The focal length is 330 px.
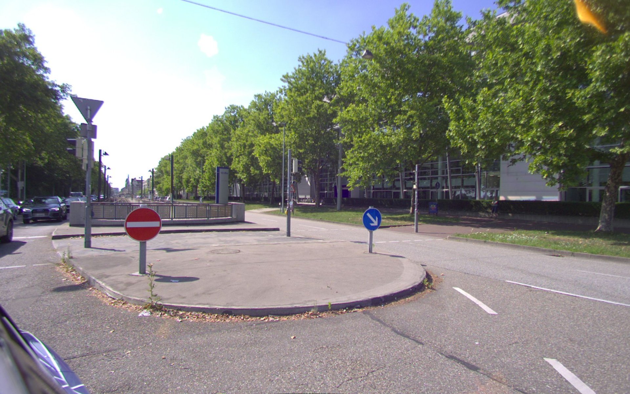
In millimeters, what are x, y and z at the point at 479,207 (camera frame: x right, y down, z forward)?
(15126, 1020, 29225)

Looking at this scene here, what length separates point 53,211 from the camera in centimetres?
1996

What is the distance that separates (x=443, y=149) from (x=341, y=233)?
1129cm

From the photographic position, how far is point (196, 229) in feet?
48.2

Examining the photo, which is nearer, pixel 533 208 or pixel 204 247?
pixel 204 247

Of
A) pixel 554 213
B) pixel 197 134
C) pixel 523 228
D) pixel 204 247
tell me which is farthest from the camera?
pixel 197 134

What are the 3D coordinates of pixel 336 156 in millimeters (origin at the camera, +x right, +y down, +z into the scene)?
(3102, -4468, 38270)

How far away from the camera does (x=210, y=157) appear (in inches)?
2475

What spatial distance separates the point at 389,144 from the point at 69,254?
19.0 meters

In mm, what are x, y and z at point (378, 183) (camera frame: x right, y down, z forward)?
(5036, -867, 24007)

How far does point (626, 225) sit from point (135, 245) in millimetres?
27403

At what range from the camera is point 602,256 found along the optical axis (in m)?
10.1

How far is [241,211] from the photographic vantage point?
18801 millimetres

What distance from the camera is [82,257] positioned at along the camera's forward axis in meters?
7.37

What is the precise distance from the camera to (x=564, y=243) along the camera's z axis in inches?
488

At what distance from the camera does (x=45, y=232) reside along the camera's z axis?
14439 millimetres

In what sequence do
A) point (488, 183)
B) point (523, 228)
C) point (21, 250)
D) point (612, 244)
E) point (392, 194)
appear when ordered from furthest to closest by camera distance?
point (392, 194), point (488, 183), point (523, 228), point (612, 244), point (21, 250)

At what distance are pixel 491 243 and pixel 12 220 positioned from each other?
1778 cm

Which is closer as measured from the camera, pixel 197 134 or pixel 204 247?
pixel 204 247

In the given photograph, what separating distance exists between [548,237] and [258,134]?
3426 cm

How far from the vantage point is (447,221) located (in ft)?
76.3

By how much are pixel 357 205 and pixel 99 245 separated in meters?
36.5

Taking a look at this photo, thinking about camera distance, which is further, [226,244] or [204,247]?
[226,244]
